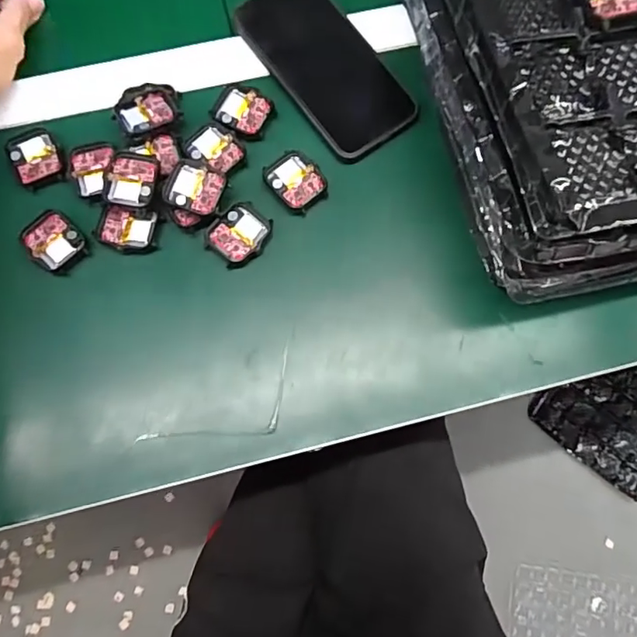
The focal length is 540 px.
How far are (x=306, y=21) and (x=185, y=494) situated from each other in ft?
3.019

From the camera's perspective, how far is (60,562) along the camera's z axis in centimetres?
104.8

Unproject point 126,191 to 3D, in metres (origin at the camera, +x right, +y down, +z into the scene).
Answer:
(-0.142, -0.094, 0.403)

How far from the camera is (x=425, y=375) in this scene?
390mm

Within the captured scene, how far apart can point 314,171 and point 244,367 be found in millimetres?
160

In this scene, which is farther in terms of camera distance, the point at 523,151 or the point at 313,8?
the point at 313,8

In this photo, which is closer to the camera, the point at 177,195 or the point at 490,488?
the point at 177,195

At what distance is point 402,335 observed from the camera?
1.305 feet

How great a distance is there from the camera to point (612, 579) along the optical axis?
1.002 meters

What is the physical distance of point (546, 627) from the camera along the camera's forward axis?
3.251ft

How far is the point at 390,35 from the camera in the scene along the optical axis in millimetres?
446

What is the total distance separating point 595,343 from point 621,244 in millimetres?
85

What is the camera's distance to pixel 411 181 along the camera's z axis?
42.2 cm

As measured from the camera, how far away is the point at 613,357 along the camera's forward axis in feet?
1.280

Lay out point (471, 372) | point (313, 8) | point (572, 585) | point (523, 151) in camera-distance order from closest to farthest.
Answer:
point (523, 151), point (471, 372), point (313, 8), point (572, 585)

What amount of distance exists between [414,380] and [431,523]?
0.180 m

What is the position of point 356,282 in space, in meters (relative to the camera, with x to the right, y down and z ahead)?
(0.029, -0.027, 0.407)

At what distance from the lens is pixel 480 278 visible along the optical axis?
1.334 ft

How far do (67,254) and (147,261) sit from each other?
59 mm

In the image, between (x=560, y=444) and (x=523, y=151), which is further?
(x=560, y=444)

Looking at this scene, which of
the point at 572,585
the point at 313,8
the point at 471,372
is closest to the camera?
the point at 471,372

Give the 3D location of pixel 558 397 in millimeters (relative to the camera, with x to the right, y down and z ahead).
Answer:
(488, 161, 1087)

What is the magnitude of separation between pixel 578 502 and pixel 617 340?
79.3 centimetres
